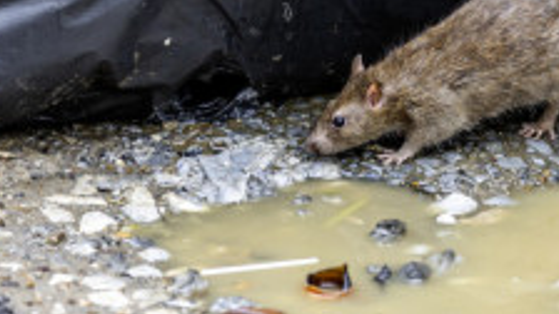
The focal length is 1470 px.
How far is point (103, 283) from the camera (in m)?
3.80
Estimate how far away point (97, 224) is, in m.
4.16
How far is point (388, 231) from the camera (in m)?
4.17
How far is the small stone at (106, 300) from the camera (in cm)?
371.1
